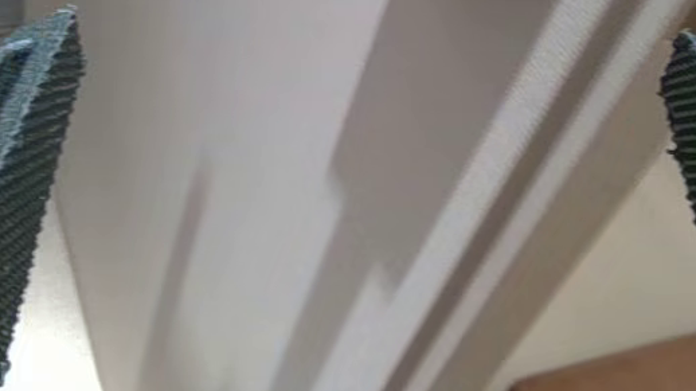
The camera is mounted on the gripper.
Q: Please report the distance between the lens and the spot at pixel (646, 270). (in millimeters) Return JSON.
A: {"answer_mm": 768}
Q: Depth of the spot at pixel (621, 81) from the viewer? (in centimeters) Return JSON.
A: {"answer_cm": 25.6}
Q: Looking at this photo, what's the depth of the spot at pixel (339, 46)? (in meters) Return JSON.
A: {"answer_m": 0.389}
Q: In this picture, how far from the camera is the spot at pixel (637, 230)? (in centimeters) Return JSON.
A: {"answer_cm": 79.9}
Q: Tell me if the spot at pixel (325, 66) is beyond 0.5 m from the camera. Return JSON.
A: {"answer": false}
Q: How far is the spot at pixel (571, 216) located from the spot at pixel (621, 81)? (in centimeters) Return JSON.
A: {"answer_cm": 6.7}
